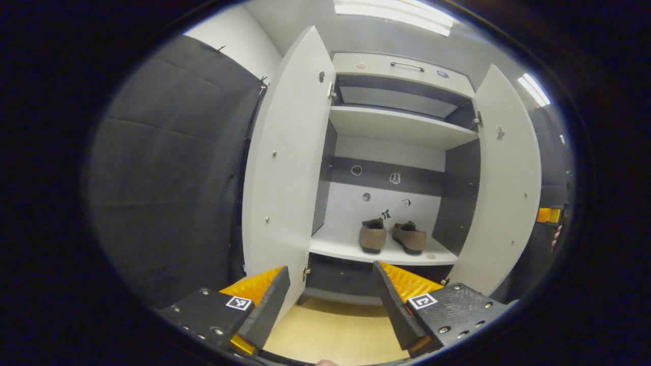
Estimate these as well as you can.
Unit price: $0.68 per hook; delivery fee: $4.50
### depth from camera for the cabinet shelf at pixel (351, 247)
A rough figure will do.
490 mm

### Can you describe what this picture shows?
A fisheye view past a black and orange gripper shows an open white and dark grey cabinet with a pair of brown shoes on a lower shelf, next to a dark curtain.

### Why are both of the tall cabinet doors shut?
They aren't shut; both tall doors are standing open.

### Compute the depth of the spot at pixel (365, 245) in camera coordinates. A rough figure will do.
457 mm

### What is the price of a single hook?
A single hook costs $0.68.

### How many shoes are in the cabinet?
Two shoes

### What is the distance between the camera and the spot at pixel (391, 99)? A rough figure will do.
550 mm

